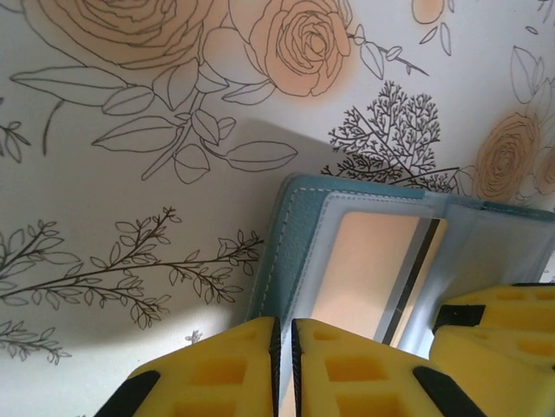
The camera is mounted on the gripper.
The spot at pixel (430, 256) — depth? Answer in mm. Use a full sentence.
The spot at pixel (430, 256) sits 128 millimetres from the camera.
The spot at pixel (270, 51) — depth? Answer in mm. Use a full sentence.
The spot at pixel (270, 51) sits 83 millimetres from the camera.
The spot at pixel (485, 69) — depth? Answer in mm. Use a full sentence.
The spot at pixel (485, 69) sits 117 millimetres from the camera.
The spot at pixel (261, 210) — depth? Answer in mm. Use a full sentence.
The spot at pixel (261, 210) sits 97 millimetres from the camera.
